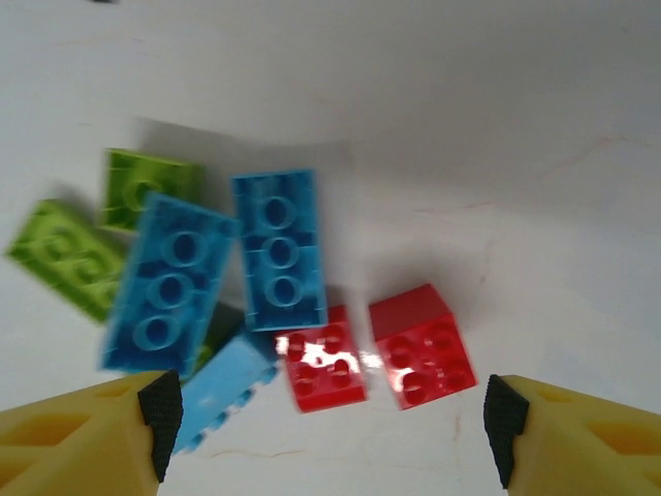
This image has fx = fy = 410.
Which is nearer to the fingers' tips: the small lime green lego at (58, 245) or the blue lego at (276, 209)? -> the blue lego
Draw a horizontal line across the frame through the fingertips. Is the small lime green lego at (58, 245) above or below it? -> above
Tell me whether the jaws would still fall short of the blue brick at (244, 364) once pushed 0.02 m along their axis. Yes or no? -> yes
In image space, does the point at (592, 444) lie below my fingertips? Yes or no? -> yes
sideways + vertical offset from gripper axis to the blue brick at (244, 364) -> 0.036 m left, 0.042 m down
